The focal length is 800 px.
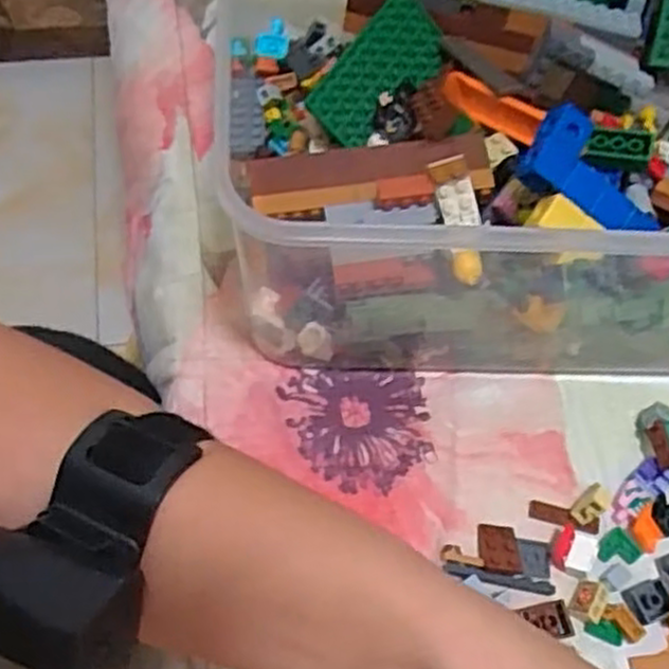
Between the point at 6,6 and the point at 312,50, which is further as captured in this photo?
the point at 6,6

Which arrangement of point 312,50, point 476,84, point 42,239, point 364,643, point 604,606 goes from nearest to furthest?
point 364,643 → point 604,606 → point 476,84 → point 312,50 → point 42,239

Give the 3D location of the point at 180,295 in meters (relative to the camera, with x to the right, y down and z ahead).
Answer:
(-0.076, -0.017, 0.401)

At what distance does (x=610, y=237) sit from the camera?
285mm

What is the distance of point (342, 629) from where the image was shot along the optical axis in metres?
0.230

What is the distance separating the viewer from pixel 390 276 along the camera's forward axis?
37.5 cm

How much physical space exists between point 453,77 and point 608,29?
8.0 centimetres

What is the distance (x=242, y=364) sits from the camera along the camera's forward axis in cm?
37.8

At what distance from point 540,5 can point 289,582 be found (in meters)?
0.324

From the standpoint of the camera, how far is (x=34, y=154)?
102.5 centimetres

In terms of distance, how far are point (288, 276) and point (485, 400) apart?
0.111 metres

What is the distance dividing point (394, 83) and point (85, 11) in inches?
29.02

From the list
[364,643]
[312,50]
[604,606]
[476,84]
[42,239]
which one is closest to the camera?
[364,643]

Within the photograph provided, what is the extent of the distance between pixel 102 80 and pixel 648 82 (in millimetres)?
838

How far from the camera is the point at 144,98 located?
18.63 inches

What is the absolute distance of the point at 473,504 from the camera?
1.151 feet

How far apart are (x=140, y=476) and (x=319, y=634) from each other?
0.075 metres

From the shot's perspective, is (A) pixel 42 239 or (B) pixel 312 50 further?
(A) pixel 42 239

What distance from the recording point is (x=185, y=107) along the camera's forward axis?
455 mm

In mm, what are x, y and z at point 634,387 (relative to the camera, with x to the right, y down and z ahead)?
(146, 28, 394)

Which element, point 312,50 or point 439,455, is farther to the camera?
point 312,50

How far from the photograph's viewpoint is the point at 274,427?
14.25 inches

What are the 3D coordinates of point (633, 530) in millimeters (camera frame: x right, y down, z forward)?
(132, 88, 349)
